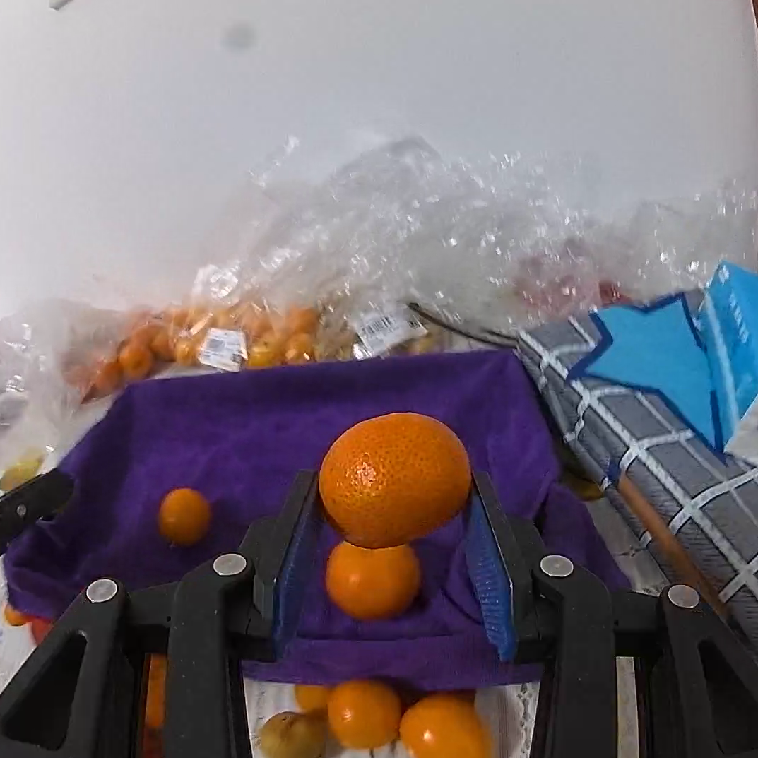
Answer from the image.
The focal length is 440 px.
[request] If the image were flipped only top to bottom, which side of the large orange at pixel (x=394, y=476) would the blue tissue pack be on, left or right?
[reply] Right.
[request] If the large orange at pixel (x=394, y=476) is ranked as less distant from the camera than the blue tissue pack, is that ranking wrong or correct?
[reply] Correct.
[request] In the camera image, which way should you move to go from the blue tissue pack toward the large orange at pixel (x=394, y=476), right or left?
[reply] Left.
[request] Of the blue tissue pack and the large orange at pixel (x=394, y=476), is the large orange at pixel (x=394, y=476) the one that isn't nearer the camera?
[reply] No.
